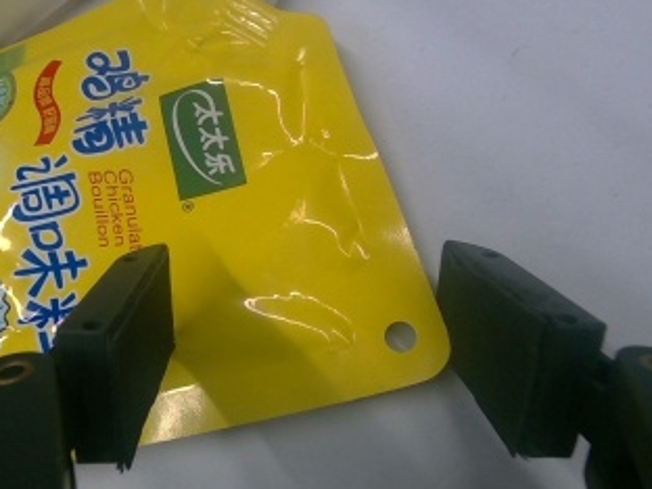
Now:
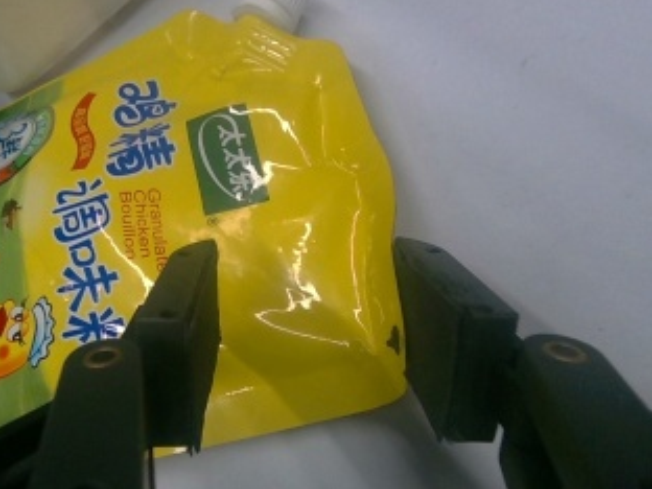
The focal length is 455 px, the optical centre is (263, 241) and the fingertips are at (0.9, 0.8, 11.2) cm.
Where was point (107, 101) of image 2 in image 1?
[74, 70]
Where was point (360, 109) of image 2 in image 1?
[344, 91]
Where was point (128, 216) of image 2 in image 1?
[99, 199]
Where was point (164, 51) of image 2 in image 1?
[136, 18]
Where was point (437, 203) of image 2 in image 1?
[423, 194]
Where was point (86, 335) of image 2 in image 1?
[44, 321]
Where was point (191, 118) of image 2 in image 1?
[164, 92]
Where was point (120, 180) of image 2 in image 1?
[88, 159]
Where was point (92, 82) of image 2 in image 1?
[58, 49]
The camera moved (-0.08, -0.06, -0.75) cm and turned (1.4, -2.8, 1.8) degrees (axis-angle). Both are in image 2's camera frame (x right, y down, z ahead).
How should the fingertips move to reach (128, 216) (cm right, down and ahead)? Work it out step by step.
Match in image 1: (99, 199)
Lens distortion: small
Corrected for the turn = (99, 199) rotated by (-1.4, 2.8, -1.8) degrees = (123, 216)
Parallax in x = 123 − 128 = -5 px, too small to triangulate
Depth ≈ 13.5 cm
Right of the camera = (x − centre x) × depth ÷ focal length = (128 − 263) × 13.5 ÷ 455 = -4.0 cm
Down from the camera = (y − centre y) × depth ÷ focal length = (216 − 241) × 13.5 ÷ 455 = -0.7 cm
Offset = (right, down, depth) − fingertips = (-4.0, -0.7, 13.5) − (0.9, 0.8, 11.2) = (-4.9, -1.5, 2.3) cm
Between the fingers? no
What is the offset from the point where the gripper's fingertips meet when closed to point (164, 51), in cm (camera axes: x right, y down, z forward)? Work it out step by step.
Match in image 1: (136, 18)
Lens distortion: small, but the shift is too small to rely on once the turn is undone
Depth ≈ 16.2 cm
Right of the camera = (x − centre x) × depth ÷ focal length = (164 − 263) × 16.2 ÷ 455 = -3.5 cm
Down from the camera = (y − centre y) × depth ÷ focal length = (51 − 241) × 16.2 ÷ 455 = -6.8 cm
Offset = (right, down, depth) − fingertips = (-3.5, -6.8, 16.2) − (0.9, 0.8, 11.2) = (-4.4, -7.6, 5.0) cm
Between the fingers? no
